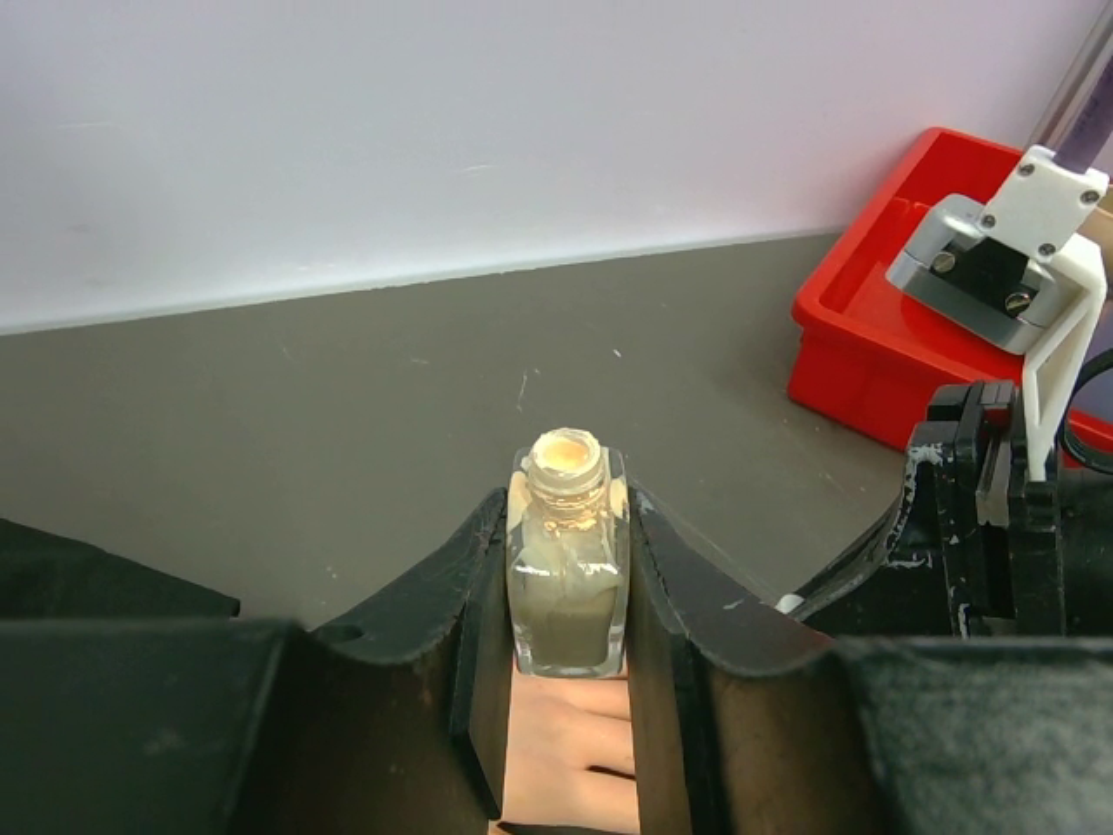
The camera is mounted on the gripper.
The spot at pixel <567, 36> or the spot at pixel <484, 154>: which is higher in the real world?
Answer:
The spot at pixel <567, 36>.
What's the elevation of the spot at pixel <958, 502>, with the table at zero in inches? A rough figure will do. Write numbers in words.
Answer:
Six inches.
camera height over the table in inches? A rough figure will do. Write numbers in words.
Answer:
Twelve inches.
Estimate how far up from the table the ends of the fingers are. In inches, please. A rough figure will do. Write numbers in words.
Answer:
Seven inches.
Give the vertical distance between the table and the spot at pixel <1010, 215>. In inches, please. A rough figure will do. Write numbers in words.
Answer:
Nine inches.
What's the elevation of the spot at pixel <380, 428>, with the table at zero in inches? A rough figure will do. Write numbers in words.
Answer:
Zero inches.
